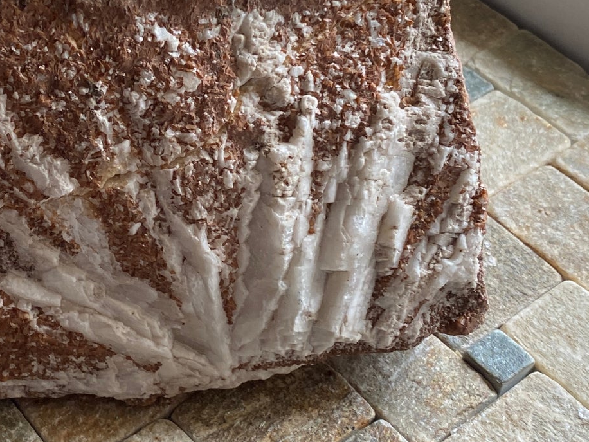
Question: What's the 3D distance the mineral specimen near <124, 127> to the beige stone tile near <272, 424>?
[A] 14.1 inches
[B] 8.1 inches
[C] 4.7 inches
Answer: [C]

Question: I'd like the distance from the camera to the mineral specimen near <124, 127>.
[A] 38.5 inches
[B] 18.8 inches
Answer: [B]

